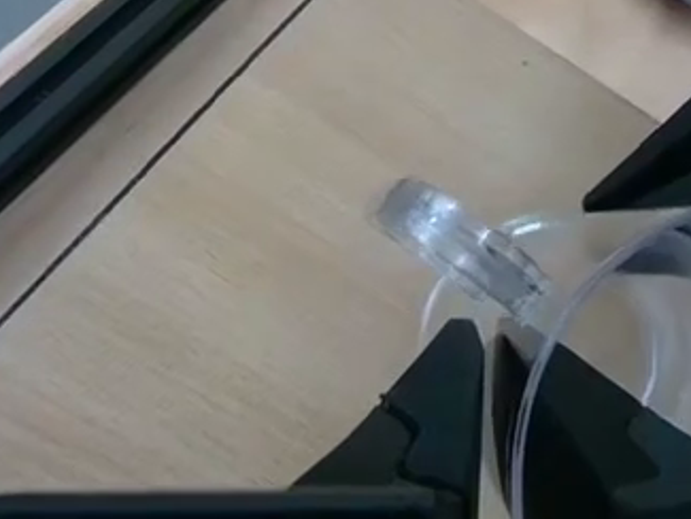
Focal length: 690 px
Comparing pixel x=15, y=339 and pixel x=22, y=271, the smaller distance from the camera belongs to pixel x=15, y=339.
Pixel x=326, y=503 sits 36 mm from the camera.
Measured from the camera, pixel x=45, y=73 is 225 mm away.
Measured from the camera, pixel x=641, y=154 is 158 mm away.
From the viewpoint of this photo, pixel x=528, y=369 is 84 mm away.
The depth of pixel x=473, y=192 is 199 mm.
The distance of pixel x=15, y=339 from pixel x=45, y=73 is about 94 mm.
